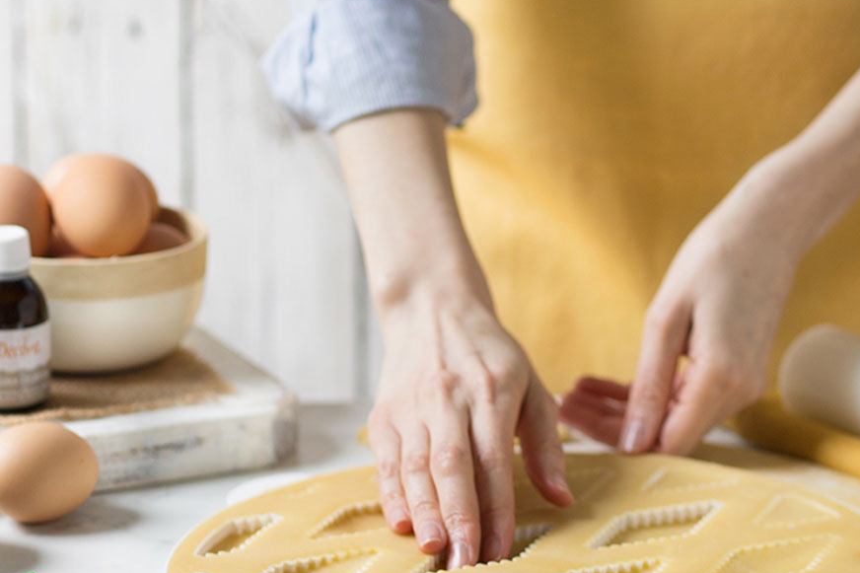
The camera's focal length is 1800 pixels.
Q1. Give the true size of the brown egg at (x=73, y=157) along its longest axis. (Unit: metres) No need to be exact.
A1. ~0.06 metres

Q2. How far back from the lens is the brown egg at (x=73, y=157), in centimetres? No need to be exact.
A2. ~93 centimetres

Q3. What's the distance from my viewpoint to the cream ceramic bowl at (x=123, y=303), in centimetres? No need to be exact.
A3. ~89 centimetres

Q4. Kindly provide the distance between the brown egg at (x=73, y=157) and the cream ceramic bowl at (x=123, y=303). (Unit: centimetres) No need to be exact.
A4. ~10 centimetres

